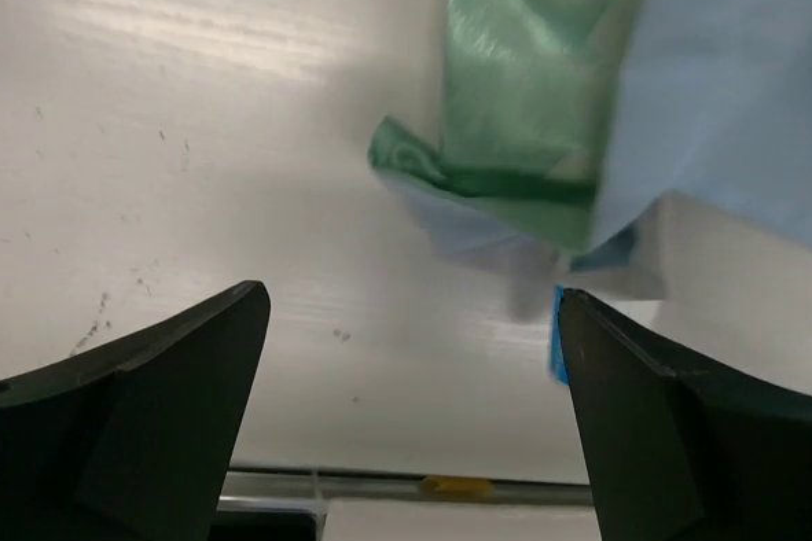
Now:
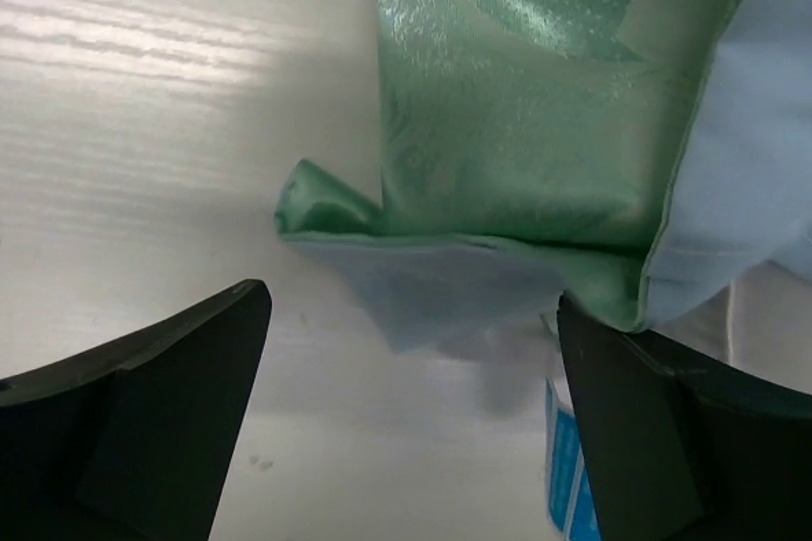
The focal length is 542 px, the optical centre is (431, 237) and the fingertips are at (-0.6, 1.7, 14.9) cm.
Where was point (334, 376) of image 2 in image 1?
[395, 273]
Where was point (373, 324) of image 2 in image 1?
[427, 238]
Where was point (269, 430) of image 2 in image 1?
[350, 310]
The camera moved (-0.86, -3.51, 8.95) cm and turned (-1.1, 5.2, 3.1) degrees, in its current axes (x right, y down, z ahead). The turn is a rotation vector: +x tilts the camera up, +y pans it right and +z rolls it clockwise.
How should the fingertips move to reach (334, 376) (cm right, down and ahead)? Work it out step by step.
Same point in image 1: (395, 273)
Lens distortion: small
Corrected for the turn = (395, 273) rotated by (1.1, -5.2, -3.1) degrees = (347, 266)
Parallax in y = 266 - 376 = -110 px
Pixels from centre = 266 - 237 = 29 px
Depth = (focal length · move down - pixels from centre · move ahead) / parallax = (542 · (-3.51) - 29 · 8.95) / (-110) = (-1902.42 - 259.55) / (-110) = -2161.97 / (-110) = 19.7 cm
Right of the camera = (x - centre x) · depth / focal length = (334 - 431) · 19.7 / 542 = -3.5 cm
Down from the camera = (y - centre y) · depth / focal length = (376 - 237) · 19.7 / 542 = 5.1 cm
From the fingertips = (right, down, depth) - fingertips = (-3.5, 5.1, 19.7) - (-0.6, 1.7, 14.9) = (-2.9, 3.4, 4.8) cm
Is that point where the fingertips would close? no
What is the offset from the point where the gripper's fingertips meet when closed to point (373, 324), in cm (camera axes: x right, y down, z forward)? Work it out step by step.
Same point in image 1: (427, 238)
Lens distortion: small
Corrected for the turn = (427, 238) rotated by (1.1, -5.2, -3.1) degrees = (377, 229)
Parallax in y = 229 - 324 = -95 px
Pixels from centre = 229 - 237 = -8 px
Depth = (focal length · move down - pixels from centre · move ahead) / parallax = (542 · (-3.51) - (-8) · 8.95) / (-95) = (-1902.42 - (-71.6)) / (-95) = -1830.82 / (-95) = 19.3 cm
Right of the camera = (x - centre x) · depth / focal length = (373 - 431) · 19.3 / 542 = -2.1 cm
Down from the camera = (y - centre y) · depth / focal length = (324 - 237) · 19.3 / 542 = 3.1 cm
From the fingertips = (right, down, depth) - fingertips = (-2.1, 3.1, 19.3) - (-0.6, 1.7, 14.9) = (-1.5, 1.4, 4.4) cm
Is that point where the fingertips would close? no
